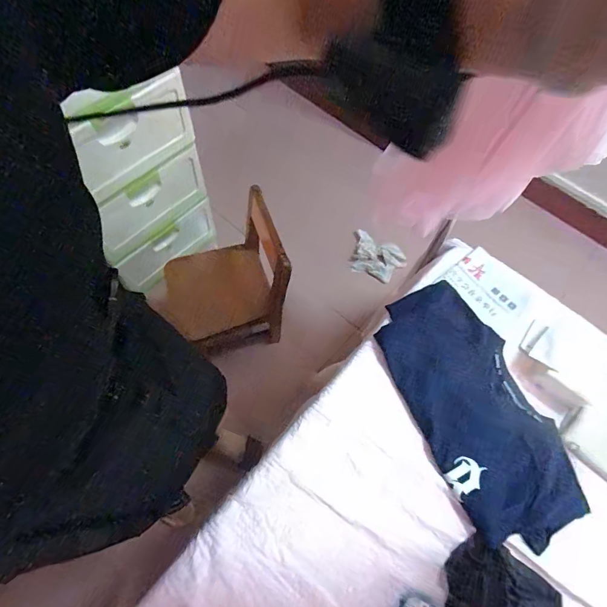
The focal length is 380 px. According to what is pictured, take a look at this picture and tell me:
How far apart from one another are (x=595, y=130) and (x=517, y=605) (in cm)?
68.2

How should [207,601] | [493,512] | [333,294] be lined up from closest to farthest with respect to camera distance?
1. [207,601]
2. [493,512]
3. [333,294]

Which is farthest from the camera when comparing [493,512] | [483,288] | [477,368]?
[483,288]

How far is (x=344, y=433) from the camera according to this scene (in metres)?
0.677

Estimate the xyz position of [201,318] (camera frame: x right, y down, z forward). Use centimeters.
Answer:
(-29.5, 4.3, 111.1)

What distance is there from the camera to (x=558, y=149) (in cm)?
54.3

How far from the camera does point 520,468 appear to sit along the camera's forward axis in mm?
649

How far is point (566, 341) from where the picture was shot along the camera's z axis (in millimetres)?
749

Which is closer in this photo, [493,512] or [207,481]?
[493,512]

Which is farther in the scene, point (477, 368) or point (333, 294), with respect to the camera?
point (333, 294)

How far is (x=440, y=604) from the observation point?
0.578 m

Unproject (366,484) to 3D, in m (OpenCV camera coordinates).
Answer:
(0.105, 0.305, 0.645)

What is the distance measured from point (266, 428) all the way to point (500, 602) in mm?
736

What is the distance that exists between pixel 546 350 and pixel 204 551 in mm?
704

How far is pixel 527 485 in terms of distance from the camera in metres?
0.642

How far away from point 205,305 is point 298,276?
437mm

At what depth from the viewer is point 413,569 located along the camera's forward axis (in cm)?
59.8

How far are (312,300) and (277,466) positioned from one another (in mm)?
862

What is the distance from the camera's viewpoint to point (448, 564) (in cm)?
60.2

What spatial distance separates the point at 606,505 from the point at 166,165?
1.210 m

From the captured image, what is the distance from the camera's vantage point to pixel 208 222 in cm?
136.0

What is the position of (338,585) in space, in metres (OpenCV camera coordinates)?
(0.053, 0.429, 0.583)

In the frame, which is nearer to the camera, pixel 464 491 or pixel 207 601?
pixel 207 601
